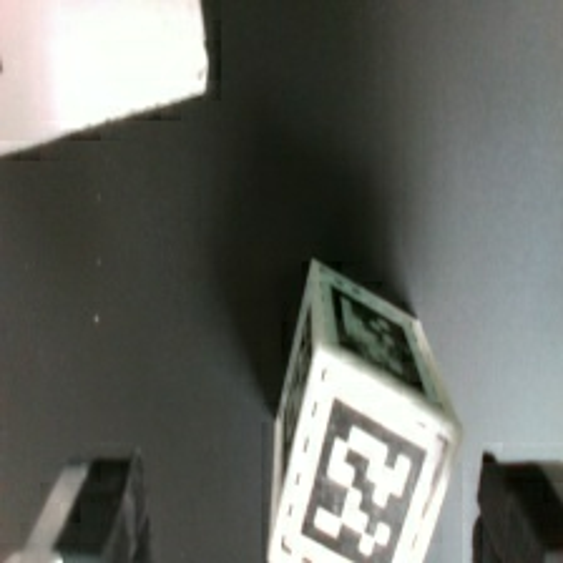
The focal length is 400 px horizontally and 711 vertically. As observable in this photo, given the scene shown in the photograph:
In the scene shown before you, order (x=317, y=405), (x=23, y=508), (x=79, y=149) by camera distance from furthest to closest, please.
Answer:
(x=23, y=508) → (x=79, y=149) → (x=317, y=405)

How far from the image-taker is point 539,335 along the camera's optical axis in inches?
4.25

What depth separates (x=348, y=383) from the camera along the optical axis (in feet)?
0.256

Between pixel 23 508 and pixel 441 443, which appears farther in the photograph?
pixel 23 508

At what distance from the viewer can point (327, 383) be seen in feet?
0.256

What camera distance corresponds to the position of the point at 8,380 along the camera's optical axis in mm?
114

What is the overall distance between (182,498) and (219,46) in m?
0.075

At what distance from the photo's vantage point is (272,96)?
0.318ft

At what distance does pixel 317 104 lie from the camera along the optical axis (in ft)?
0.319

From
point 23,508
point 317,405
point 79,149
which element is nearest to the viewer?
point 317,405

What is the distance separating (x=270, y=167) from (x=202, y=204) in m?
0.018

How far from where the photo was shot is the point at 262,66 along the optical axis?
9.6 centimetres

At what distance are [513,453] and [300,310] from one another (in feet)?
0.219

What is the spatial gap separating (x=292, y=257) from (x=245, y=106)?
0.082ft

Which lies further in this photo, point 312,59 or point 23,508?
point 23,508

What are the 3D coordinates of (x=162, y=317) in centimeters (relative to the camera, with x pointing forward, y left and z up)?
(10.9, 3.4, -0.6)

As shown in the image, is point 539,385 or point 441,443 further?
point 539,385

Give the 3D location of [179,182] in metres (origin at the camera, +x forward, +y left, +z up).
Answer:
(0.102, 0.027, 0.014)

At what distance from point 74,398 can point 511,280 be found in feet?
0.400

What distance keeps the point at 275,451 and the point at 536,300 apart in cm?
7.4

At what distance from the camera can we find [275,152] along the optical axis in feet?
0.327

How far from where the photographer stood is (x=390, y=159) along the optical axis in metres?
0.099

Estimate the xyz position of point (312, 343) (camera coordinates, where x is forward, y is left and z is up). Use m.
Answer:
(0.084, -0.006, -0.008)
